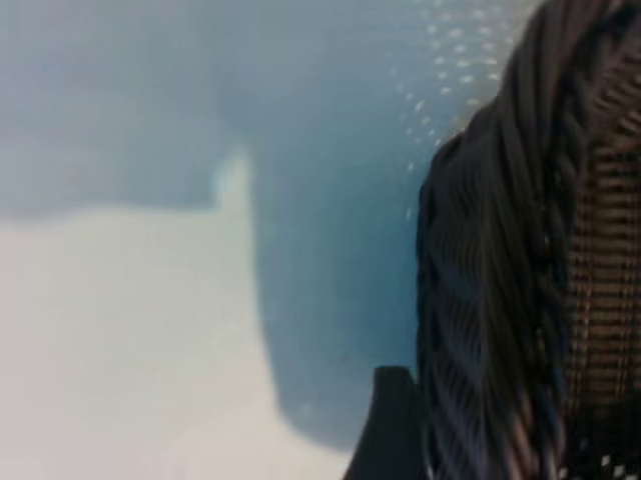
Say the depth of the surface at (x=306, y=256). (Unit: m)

I'd say 0.099 meters.

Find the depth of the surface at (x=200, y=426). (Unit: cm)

The camera is 10.1 centimeters from the surface at (x=200, y=426).

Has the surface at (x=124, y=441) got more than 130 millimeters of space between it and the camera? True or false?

false

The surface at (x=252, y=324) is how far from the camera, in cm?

The surface at (x=252, y=324) sits about 9.9 centimeters away.

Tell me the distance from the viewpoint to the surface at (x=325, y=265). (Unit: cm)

Looks like 10.1 centimeters.

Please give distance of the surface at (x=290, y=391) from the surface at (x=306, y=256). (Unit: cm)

Just about 2.9 centimeters.

